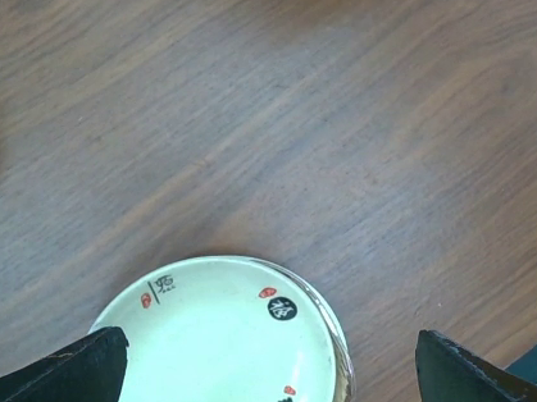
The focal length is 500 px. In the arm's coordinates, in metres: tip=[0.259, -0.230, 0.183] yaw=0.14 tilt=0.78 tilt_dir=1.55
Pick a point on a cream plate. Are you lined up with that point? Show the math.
Cream plate: at (217, 385)
Where the gripper would land if lowered vertically: (241, 279)
Gap right in the image ≈ -0.014 m
Gap up in the image ≈ -0.067 m
Image right, in the arm's axes = (cos(yaw), sin(yaw)) = (cos(0.14), sin(0.14)) = (0.990, 0.140)
Image up, in the arm's axes = (-sin(yaw), cos(yaw)) = (-0.140, 0.990)
Move = gap right * image right + gap up * image up = -0.014 * (0.990, 0.140) + (-0.067) * (-0.140, 0.990) = (-0.004, -0.068) m
New position = tip + move = (0.259, -0.230) + (-0.004, -0.068) = (0.255, -0.298) m
Length of the move = sqrt((-0.004)^2 + (-0.068)^2) = 0.068 m
Lined up (within 0.02 m)? 0.068 >= 0.02, so no
